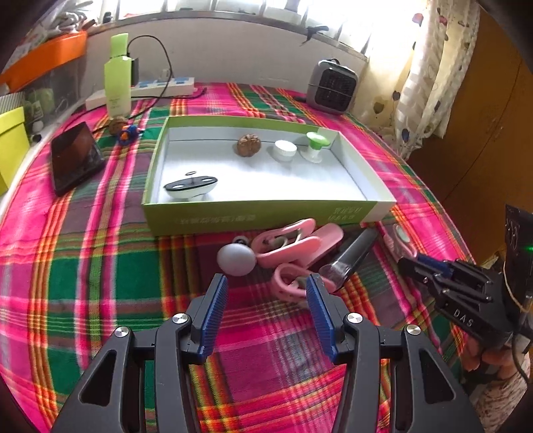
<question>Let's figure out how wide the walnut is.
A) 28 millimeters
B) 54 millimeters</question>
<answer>A</answer>
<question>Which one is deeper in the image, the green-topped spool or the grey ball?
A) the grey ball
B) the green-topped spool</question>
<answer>B</answer>
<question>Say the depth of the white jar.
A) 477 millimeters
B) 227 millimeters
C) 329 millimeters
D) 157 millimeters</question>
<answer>B</answer>
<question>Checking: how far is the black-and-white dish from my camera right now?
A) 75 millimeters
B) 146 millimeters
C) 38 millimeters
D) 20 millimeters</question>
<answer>B</answer>
